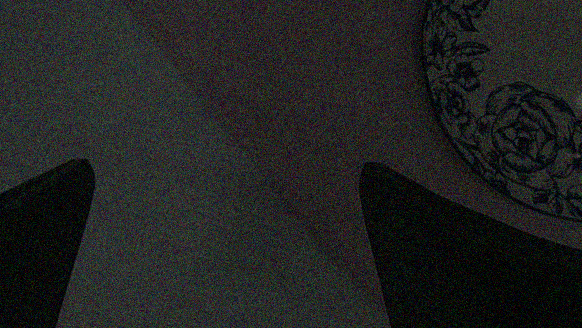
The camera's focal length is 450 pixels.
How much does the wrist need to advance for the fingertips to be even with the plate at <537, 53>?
127 millimeters
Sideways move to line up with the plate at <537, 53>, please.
Right by 188 millimeters
